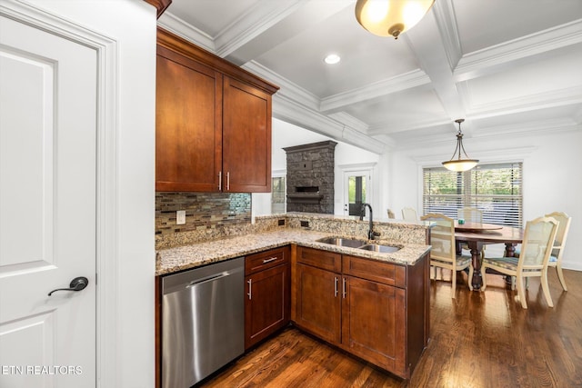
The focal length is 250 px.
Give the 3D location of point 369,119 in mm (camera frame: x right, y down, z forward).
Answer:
(1466, -1390, 4719)

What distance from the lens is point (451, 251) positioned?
10.8ft

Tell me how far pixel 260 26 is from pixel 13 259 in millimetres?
2011

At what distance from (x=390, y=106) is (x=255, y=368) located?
3909 millimetres

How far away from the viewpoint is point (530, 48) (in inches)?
89.1

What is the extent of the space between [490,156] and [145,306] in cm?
642

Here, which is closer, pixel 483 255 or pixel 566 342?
pixel 566 342

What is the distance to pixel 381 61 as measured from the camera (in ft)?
8.66

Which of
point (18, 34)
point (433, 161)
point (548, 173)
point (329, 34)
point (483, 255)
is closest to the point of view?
point (18, 34)

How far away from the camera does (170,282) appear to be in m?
1.54

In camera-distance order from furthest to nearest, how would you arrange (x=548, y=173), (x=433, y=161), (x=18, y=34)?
(x=433, y=161) → (x=548, y=173) → (x=18, y=34)

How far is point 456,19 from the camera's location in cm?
201

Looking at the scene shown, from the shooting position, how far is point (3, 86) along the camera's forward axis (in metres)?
1.08

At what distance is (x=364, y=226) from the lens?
2648 mm

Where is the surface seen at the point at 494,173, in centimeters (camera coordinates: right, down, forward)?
(423, -44, 527)

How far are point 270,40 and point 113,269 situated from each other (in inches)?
75.6

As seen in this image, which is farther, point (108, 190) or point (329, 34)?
point (329, 34)

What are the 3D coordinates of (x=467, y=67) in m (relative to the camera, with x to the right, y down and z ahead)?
(1.80, -1.29, 2.58)

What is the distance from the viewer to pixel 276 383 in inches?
70.1

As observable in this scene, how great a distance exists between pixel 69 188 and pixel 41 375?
875mm

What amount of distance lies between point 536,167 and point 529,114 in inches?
49.4

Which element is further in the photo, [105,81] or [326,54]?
[326,54]

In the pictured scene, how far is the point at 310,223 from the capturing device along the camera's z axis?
10.1 ft
